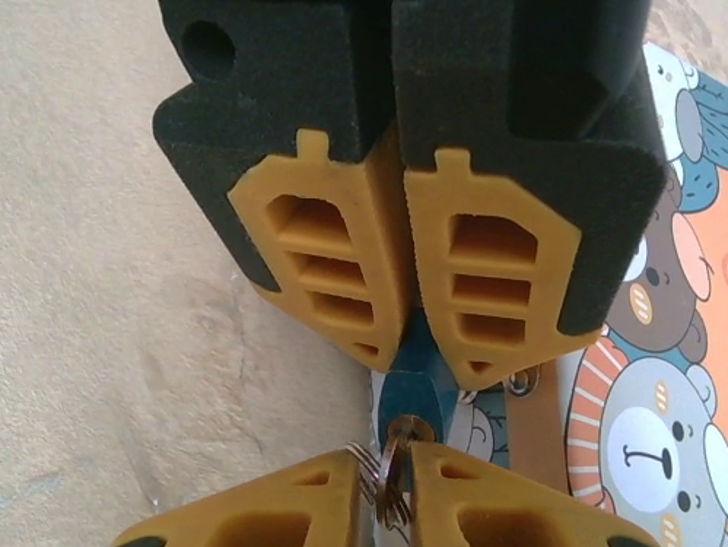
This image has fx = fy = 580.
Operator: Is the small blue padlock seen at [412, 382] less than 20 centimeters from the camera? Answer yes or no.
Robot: yes
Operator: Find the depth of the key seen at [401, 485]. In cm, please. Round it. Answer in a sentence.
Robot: The photo places the key seen at [401, 485] at a depth of 9 centimeters.
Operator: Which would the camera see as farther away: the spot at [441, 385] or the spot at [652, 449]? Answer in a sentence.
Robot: In this photo, of the spot at [441, 385] and the spot at [652, 449], the more distant one is the spot at [652, 449].
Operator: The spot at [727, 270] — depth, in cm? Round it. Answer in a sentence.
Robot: Along the camera's viewing axis, the spot at [727, 270] is 15 centimeters out.
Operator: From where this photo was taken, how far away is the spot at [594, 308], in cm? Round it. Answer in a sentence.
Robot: The distance from the camera to the spot at [594, 308] is 7 centimeters.
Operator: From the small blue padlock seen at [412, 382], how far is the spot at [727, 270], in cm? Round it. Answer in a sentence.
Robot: A straight line from the small blue padlock seen at [412, 382] to the spot at [727, 270] would be 11 centimeters long.
